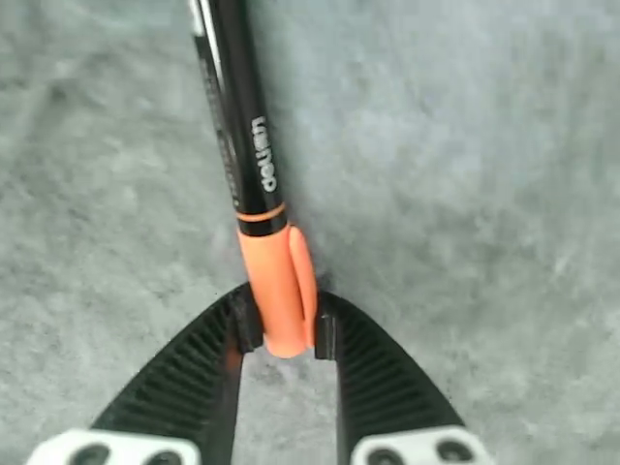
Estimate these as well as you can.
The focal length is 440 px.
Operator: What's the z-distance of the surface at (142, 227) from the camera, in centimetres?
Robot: 10.3 cm, roughly.
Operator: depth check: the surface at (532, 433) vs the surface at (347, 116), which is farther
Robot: I think the surface at (532, 433).
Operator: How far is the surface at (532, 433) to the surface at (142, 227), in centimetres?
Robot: 13.4 cm
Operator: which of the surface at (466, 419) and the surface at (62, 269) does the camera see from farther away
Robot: The surface at (466, 419) is more distant.
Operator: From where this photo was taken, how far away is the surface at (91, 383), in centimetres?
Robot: Its depth is about 14.1 cm.
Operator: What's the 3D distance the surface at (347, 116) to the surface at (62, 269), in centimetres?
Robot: It comes to 8.3 cm.
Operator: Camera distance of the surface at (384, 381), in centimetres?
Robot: I'd say 9.3 cm.
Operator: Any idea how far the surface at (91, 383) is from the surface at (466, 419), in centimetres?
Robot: The distance is about 12.0 cm.
